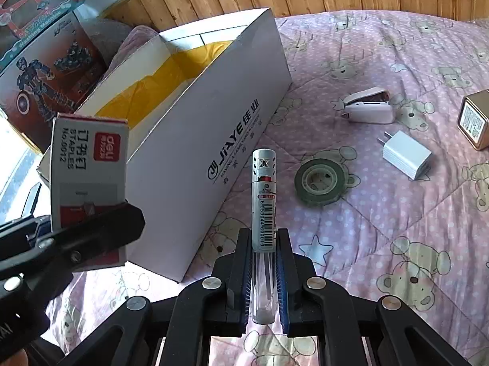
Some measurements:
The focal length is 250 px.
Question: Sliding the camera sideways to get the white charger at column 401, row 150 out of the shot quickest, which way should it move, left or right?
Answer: Left.

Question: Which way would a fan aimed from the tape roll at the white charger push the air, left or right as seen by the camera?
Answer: Right.

